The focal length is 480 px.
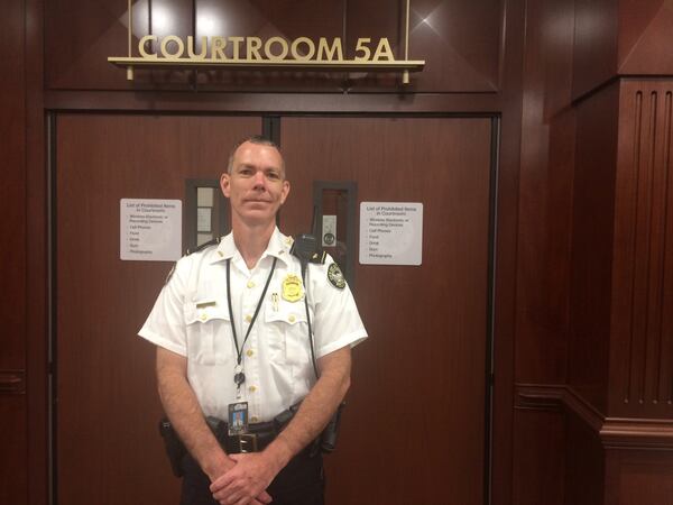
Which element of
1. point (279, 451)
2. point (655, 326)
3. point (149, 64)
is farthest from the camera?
point (149, 64)

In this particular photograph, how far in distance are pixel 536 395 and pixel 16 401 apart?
7.80 feet

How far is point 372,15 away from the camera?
2156 mm

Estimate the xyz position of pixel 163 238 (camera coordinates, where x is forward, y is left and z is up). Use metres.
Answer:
(2.24, 0.81, 0.07)

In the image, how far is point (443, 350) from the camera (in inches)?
88.4

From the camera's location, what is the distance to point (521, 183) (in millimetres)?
2123

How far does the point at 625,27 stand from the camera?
167cm

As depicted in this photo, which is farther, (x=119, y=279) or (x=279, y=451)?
(x=119, y=279)

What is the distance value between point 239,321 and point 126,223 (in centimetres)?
105

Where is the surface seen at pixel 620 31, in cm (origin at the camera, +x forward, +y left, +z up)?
(168, -99, 77)

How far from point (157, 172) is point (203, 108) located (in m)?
0.37

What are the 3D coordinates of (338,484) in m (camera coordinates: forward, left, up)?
(2.28, -0.01, -1.09)

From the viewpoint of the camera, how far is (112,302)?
89.3 inches

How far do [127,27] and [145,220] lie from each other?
87 centimetres

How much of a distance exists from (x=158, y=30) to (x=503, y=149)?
1.64m

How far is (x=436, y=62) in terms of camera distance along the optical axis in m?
2.15

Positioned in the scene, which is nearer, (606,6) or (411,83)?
(606,6)

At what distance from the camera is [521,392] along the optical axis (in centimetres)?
216

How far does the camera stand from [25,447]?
2242 mm

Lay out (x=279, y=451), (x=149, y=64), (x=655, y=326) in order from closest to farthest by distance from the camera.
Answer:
(x=279, y=451) → (x=655, y=326) → (x=149, y=64)

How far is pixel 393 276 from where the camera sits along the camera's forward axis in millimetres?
2236

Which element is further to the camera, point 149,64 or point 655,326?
point 149,64

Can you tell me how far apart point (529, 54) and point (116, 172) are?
1.94 metres
